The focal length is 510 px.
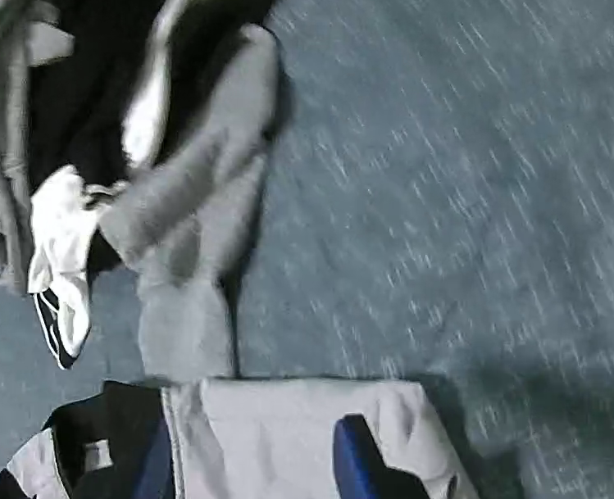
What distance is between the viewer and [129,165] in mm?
371

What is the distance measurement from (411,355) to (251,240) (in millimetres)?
139

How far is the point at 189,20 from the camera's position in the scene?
1.180ft

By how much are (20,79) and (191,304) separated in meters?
0.247

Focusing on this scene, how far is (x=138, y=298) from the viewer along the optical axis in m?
0.346

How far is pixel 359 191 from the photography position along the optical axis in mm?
273

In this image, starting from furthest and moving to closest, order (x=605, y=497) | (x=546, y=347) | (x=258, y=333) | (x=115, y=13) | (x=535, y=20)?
(x=115, y=13), (x=258, y=333), (x=535, y=20), (x=546, y=347), (x=605, y=497)

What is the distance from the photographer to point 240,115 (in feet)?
1.071

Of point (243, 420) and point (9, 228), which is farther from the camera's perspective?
point (9, 228)

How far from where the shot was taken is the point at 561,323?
18.7cm

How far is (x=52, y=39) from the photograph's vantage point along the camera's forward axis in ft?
1.162

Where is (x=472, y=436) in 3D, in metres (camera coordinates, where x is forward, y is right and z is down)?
(0.195, 0.071, 0.076)

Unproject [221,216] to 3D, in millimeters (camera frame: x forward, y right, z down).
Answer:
(330, -56, -22)

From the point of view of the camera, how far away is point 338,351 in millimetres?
248

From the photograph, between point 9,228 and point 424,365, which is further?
point 9,228

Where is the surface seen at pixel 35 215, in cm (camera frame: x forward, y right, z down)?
(41.1, -24.3, -3.6)

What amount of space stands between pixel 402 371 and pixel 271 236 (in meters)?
0.122

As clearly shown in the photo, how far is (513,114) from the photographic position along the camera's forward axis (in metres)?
0.224

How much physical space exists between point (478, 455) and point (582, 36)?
200 millimetres

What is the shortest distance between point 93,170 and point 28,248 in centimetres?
14.7

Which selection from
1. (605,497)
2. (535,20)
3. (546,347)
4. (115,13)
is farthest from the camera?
(115,13)

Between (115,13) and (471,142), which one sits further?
(115,13)

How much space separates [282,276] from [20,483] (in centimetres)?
31.1
